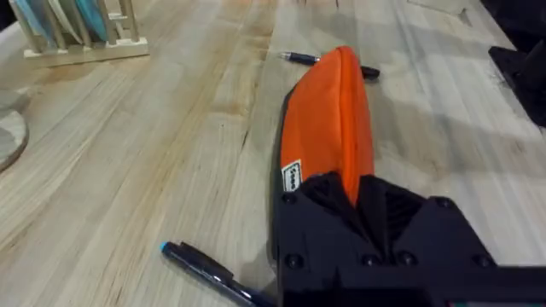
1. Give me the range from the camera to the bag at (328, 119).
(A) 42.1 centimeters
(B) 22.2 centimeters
(B)
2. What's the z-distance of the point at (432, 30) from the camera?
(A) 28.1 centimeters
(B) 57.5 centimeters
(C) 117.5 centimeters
(B)
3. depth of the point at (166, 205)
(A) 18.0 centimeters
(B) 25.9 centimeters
(B)
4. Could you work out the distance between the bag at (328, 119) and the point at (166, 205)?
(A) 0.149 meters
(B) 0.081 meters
(A)
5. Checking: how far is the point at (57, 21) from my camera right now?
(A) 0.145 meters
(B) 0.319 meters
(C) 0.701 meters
(B)
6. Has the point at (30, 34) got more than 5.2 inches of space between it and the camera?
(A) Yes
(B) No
(A)
